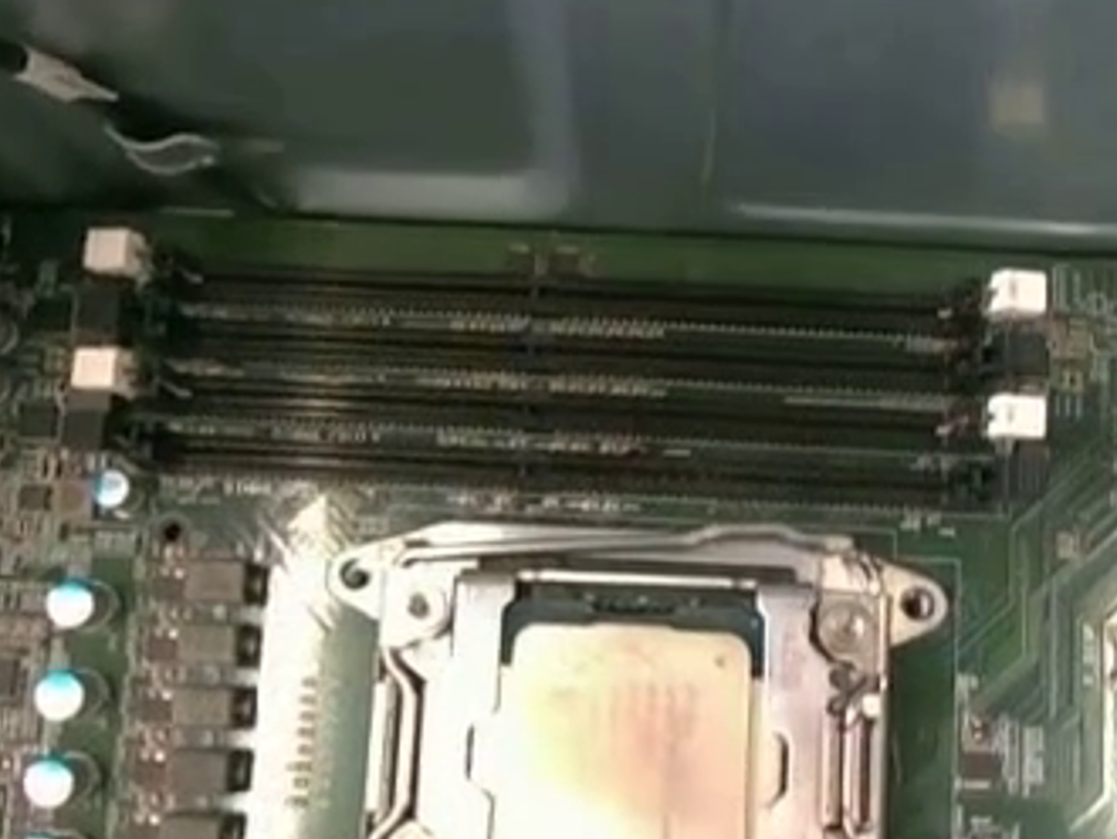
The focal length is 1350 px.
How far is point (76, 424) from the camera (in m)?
0.21
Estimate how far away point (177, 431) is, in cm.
22.6
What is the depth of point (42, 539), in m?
0.23
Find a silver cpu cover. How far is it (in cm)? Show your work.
Location: (631, 729)
Edge pixels: (370, 758), (884, 768)
Size in pixels = √((884 - 370)² + (768 - 758)²) = 514 px
True size ≈ 8.2 cm
Depth = focal length · true size / size in pixels = 1350 · 8.2 / 514 = 21.5 cm
